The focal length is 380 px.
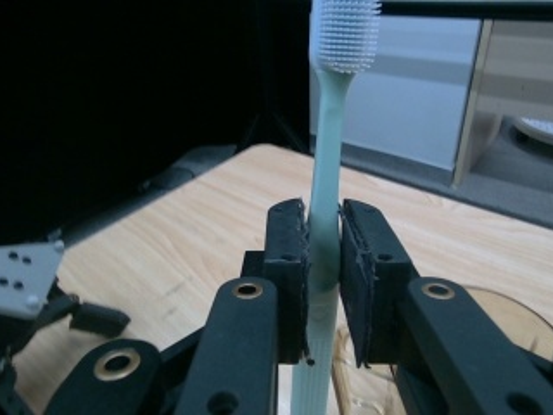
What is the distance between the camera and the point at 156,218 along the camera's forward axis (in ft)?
1.492

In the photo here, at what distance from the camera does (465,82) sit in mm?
1323

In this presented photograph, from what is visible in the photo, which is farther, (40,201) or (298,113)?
(298,113)

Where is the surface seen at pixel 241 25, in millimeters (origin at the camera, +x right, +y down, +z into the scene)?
(-141, -737, 1517)

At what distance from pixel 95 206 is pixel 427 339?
1.427 meters

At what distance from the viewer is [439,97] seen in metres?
1.407

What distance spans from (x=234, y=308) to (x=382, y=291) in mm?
30

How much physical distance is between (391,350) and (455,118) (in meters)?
1.534

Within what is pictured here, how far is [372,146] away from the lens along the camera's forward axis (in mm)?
1699

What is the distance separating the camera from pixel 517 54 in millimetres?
1200

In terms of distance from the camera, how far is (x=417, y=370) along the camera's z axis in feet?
0.225

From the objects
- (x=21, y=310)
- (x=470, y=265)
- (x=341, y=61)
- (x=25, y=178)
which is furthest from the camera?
(x=25, y=178)

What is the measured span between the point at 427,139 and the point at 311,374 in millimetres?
1576

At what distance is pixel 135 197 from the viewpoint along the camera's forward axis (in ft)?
4.886

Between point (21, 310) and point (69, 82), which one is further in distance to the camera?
point (69, 82)

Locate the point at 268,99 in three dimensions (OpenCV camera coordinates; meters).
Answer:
(-0.029, -0.439, 1.530)

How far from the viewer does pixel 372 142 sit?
168.9 cm

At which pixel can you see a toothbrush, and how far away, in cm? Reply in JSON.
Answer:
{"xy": [325, 173], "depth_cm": 9.9}
